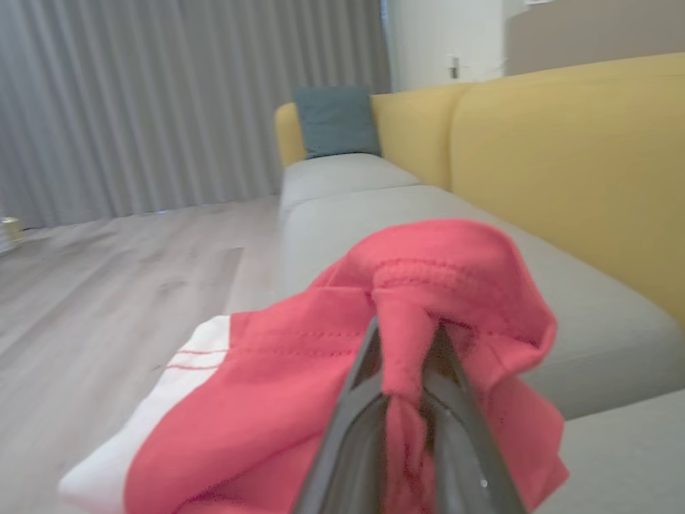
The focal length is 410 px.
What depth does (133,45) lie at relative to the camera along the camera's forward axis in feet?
10.501

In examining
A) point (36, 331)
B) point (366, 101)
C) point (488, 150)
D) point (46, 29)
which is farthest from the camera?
point (46, 29)

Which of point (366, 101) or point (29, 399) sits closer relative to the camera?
point (29, 399)

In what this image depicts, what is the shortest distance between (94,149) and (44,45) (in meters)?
0.716

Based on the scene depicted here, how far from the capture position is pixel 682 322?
539 millimetres

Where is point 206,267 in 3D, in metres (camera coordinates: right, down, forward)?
(-0.636, 0.055, 2.073)

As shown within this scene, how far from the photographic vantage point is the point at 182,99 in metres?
3.340

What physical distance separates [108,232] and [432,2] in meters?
2.523

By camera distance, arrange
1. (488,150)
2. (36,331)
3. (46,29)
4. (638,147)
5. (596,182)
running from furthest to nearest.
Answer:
1. (46,29)
2. (36,331)
3. (488,150)
4. (596,182)
5. (638,147)

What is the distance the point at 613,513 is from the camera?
23.7cm

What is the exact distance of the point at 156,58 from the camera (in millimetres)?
3243

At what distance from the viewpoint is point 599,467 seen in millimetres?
276

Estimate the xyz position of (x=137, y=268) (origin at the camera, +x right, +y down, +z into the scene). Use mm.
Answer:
(-1001, 62, 2188)

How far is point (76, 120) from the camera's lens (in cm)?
329.8

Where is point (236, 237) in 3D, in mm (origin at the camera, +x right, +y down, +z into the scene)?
(-604, -110, 2517)

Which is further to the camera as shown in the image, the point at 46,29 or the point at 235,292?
the point at 46,29

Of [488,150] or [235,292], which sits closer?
[488,150]

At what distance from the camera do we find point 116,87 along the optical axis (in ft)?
10.720

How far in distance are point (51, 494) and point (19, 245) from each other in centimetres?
271.3

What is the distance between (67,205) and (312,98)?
2186 millimetres

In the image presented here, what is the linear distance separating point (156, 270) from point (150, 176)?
63.97 inches

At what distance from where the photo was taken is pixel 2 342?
158.8 centimetres

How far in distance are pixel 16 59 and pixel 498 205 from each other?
3540mm
